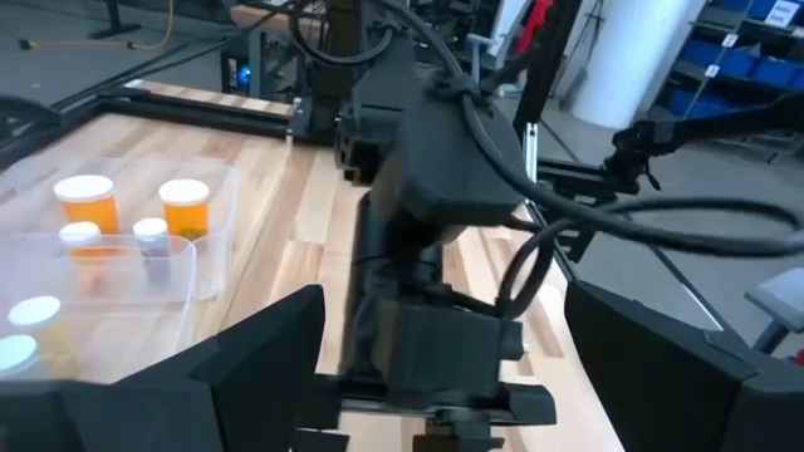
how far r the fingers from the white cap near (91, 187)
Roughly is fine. approximately 429 millimeters
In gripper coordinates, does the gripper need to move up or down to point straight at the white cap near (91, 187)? down
